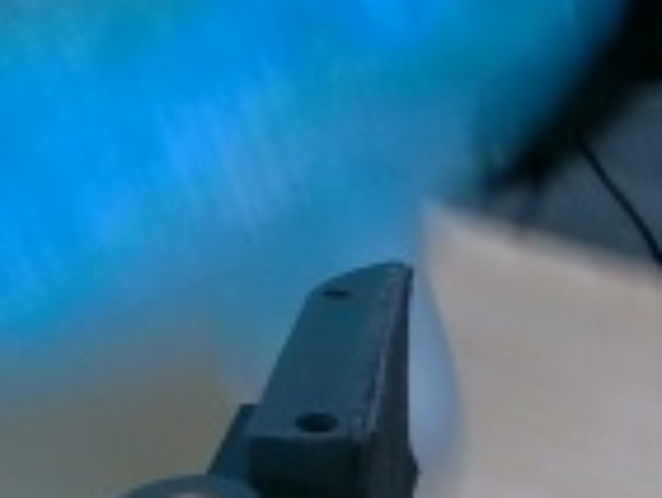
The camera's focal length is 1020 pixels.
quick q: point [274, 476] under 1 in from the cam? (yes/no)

no

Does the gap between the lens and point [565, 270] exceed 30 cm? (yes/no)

yes

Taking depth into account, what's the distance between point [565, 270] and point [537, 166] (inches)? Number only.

51.9

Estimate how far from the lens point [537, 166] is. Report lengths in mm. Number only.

1774

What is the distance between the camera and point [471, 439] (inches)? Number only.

15.8

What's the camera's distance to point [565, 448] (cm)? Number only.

38.7

